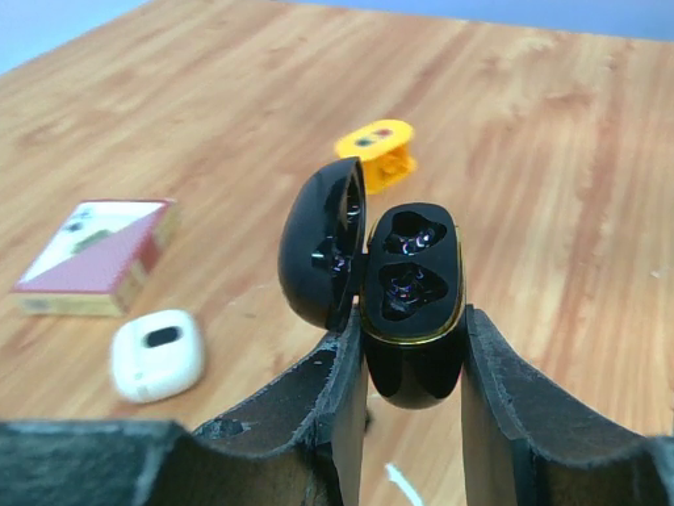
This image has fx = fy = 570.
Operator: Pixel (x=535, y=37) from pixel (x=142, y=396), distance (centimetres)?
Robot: 53.3
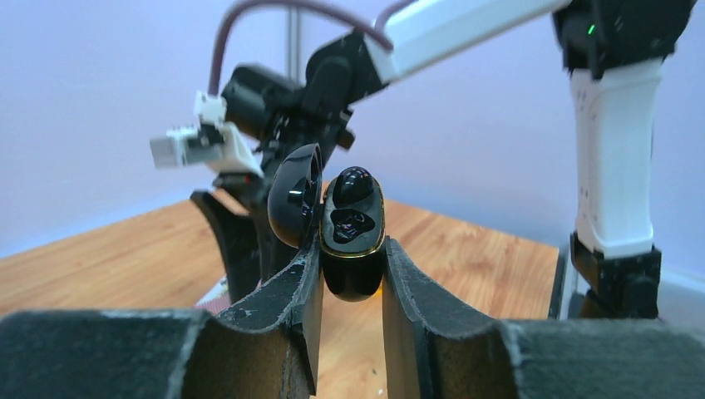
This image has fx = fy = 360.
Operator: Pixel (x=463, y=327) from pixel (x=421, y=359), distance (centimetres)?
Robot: 1.2
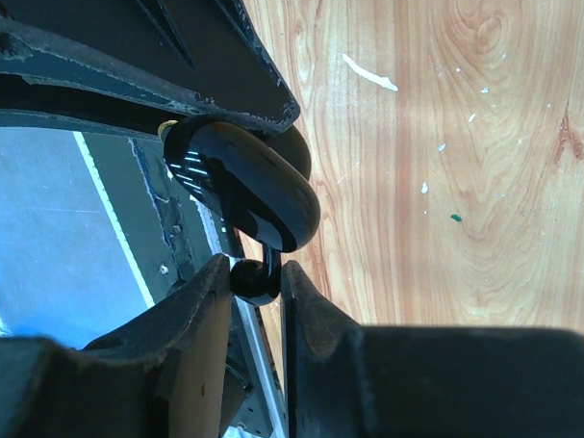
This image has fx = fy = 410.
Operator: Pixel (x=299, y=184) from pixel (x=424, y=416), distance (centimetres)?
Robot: 8.5
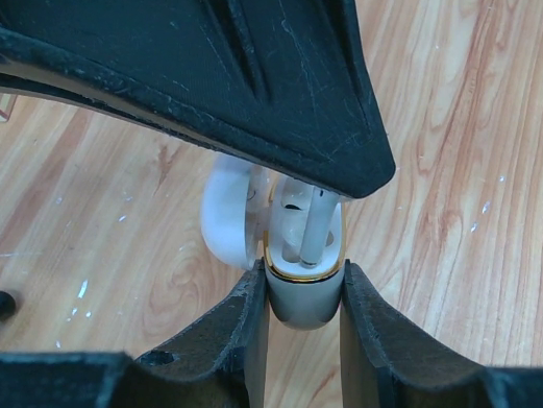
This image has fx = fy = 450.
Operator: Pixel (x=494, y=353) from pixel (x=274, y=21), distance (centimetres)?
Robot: 14.9
